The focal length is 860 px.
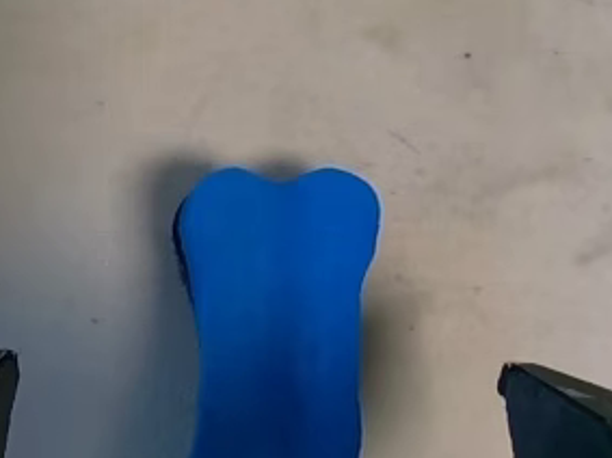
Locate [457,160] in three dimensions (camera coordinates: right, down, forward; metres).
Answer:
(0.026, -0.012, 0.157)

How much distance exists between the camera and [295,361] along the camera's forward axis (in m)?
0.14

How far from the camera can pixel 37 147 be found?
147mm

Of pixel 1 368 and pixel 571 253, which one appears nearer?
pixel 1 368

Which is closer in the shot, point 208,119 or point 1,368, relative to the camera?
point 1,368

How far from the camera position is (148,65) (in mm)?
153

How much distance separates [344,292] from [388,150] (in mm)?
30

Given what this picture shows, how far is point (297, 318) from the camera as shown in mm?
138

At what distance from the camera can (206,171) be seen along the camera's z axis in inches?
5.94

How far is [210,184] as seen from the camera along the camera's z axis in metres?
0.14

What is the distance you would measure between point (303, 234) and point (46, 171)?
4.6cm

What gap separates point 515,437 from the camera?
0.398ft

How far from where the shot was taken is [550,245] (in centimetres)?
15.7

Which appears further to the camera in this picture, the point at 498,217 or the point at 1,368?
the point at 498,217

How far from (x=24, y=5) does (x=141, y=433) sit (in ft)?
0.26

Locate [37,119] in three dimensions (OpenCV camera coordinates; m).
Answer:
(-0.047, -0.019, 0.147)

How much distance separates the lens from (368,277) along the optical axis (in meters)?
0.15

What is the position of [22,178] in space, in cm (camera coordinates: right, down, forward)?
(-4.9, -0.9, 14.5)

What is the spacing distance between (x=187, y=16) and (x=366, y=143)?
39mm

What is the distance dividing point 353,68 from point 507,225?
0.04m

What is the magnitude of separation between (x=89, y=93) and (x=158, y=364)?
4.9cm
